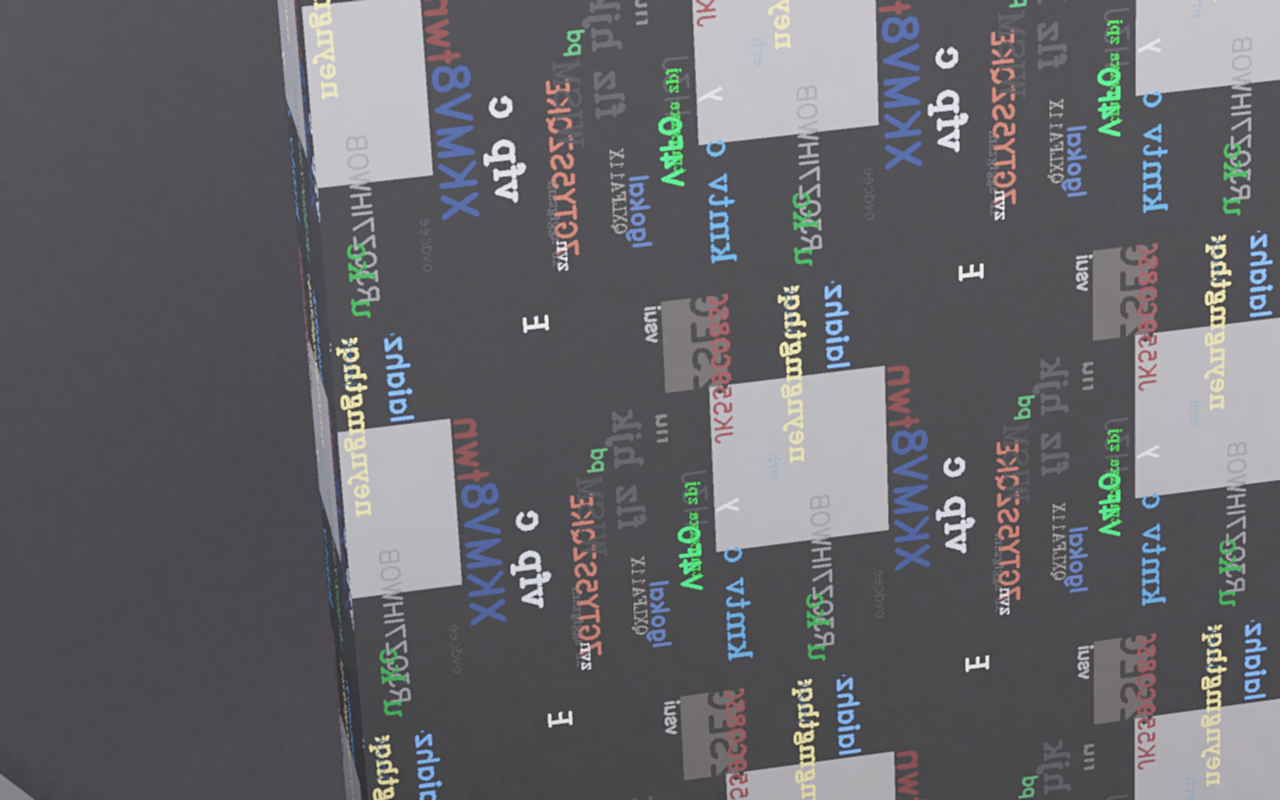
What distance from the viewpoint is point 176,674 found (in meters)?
1.029

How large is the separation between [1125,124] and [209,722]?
33.9 cm

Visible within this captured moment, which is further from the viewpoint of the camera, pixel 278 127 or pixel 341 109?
pixel 278 127

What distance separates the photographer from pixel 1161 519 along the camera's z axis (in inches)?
32.71

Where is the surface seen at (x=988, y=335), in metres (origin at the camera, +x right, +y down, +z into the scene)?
(0.066, -0.012, 0.807)

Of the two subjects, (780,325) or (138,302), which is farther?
(138,302)

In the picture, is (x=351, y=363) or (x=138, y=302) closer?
(x=351, y=363)

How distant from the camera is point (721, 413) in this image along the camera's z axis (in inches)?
31.62

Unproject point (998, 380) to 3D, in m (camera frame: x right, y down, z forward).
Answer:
(0.069, -0.004, 0.812)

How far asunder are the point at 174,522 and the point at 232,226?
0.074m

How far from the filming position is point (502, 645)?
2.671ft

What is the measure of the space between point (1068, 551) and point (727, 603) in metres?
0.068

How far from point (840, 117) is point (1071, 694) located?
0.441 ft

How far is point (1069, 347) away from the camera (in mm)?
812

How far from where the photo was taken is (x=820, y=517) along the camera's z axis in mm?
816

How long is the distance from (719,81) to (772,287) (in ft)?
0.140

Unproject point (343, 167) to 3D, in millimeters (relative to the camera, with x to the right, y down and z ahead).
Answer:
(-54, -42, 769)

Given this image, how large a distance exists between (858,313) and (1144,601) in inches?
3.50

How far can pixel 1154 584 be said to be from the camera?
0.836 metres

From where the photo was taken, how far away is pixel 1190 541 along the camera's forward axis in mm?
834

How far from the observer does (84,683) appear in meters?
1.013
